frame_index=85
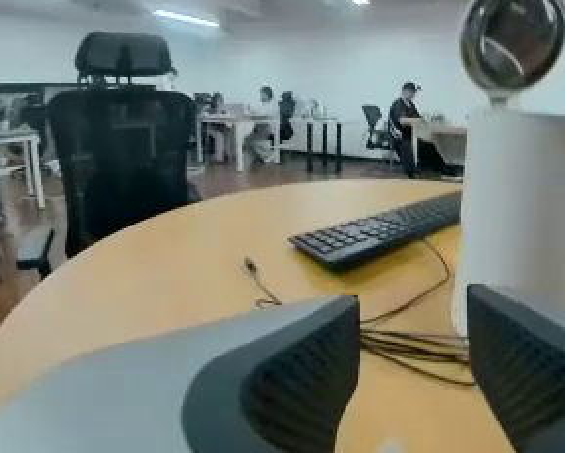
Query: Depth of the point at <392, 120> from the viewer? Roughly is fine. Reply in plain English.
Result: Somewhere near 322 cm.
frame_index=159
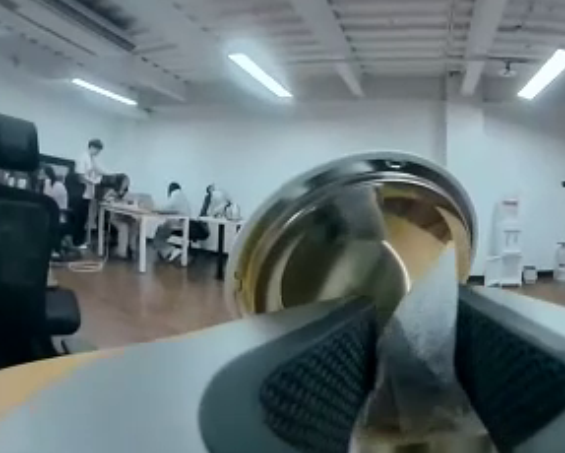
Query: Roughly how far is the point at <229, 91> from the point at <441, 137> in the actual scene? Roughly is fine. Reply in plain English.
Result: My estimate is 330 cm.
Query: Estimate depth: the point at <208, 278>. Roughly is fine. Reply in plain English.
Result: Looks like 362 cm.
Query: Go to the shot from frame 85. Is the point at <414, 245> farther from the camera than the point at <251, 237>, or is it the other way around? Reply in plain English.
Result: The point at <251, 237> sits farther back.
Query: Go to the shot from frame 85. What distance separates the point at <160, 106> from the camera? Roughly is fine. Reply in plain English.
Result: Its depth is about 108 cm.
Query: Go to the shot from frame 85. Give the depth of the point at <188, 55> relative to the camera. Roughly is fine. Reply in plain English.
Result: Roughly 494 cm.
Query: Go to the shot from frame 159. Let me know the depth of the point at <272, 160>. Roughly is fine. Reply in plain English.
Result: 434 cm or so.
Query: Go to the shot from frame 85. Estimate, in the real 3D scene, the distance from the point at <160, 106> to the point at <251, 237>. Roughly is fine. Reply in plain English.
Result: Somewhere around 80 cm.
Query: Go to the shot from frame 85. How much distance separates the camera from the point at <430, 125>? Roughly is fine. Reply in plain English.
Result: The camera is 283 cm from the point at <430, 125>.
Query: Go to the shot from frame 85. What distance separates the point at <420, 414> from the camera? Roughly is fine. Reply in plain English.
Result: That's 20 cm.
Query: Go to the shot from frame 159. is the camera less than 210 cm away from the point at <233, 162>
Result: no
